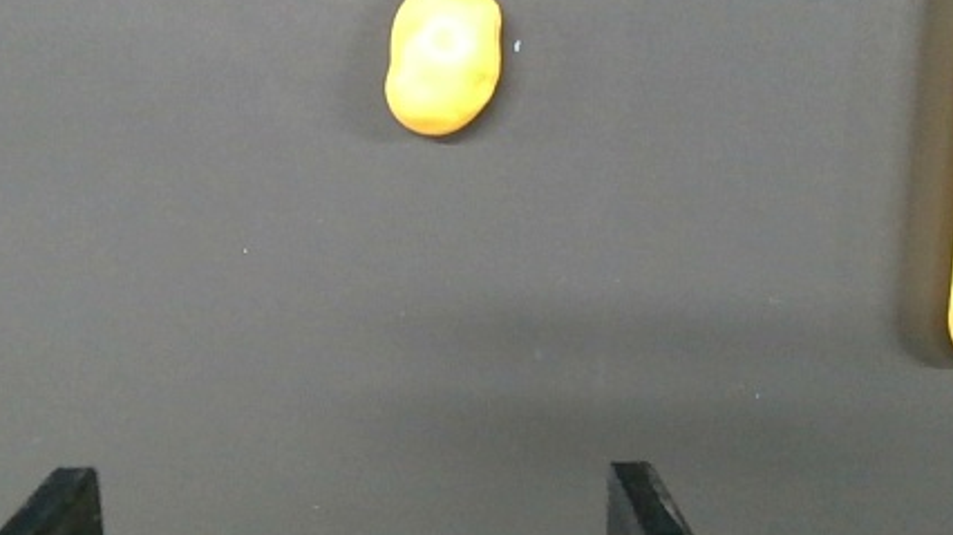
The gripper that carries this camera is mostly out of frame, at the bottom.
The lateral shift required before the jaws line up with the potato is 2.8 cm to the right.
The remaining forward travel before the fingers are even with the potato is 34.6 cm.
